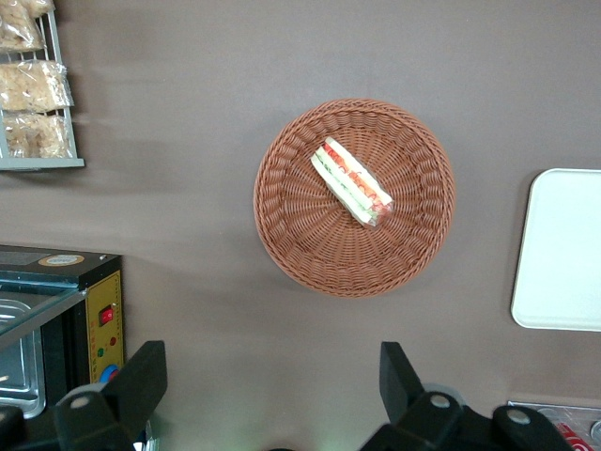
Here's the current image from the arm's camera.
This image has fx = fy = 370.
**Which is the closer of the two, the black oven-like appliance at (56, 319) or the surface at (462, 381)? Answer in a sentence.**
The black oven-like appliance at (56, 319) is closest.

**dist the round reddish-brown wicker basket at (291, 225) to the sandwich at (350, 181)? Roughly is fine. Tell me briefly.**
About 14 centimetres apart.

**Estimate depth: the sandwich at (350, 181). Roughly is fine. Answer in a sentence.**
The depth is 48 centimetres.

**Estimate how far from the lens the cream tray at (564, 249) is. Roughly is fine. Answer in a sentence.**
It's about 58 centimetres away.

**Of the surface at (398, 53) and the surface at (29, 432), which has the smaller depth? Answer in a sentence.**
It looks like the surface at (29, 432) is nearer.

